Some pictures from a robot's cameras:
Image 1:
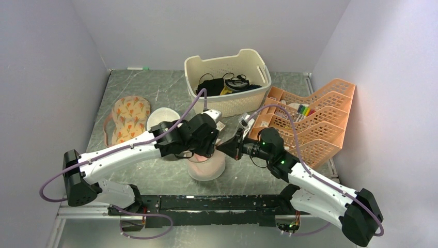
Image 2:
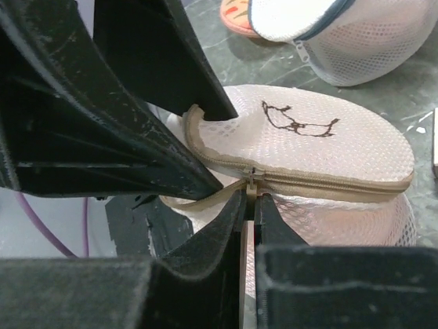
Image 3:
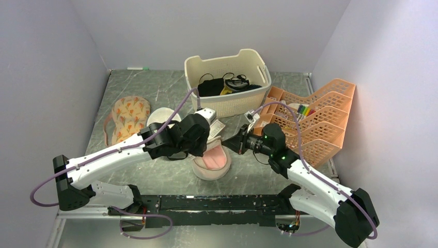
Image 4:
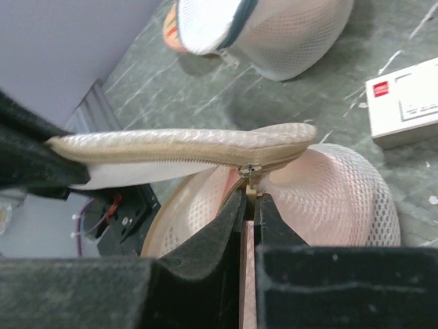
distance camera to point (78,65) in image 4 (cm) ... 71.3
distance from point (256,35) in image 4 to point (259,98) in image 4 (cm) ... 10.3
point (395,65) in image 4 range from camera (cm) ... 30.2
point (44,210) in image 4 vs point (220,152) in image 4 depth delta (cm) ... 55.6
